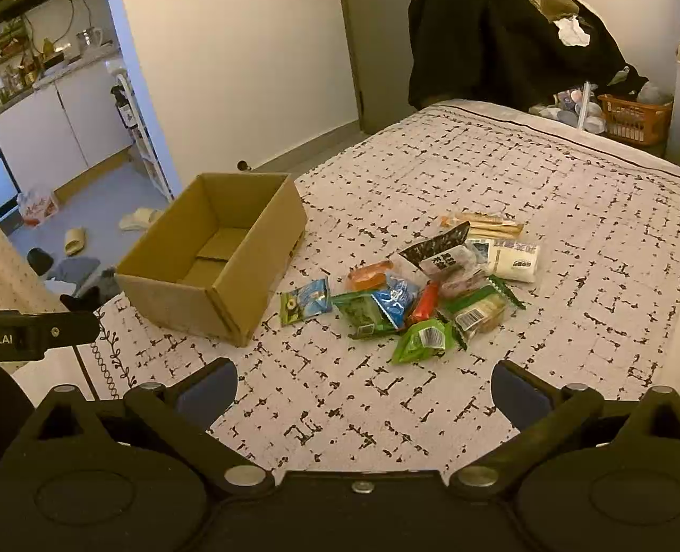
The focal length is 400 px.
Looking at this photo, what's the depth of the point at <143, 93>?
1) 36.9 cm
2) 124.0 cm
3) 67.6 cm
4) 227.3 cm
2) 124.0 cm
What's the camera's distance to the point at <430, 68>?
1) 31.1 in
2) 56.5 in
1) 31.1 in
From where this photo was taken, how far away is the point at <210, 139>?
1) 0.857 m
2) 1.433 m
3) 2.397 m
2) 1.433 m
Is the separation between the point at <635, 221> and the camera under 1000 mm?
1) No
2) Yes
2) Yes
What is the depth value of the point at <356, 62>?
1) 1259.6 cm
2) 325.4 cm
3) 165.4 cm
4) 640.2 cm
3) 165.4 cm
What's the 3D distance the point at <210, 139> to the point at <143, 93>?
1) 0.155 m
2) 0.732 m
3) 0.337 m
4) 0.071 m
3) 0.337 m
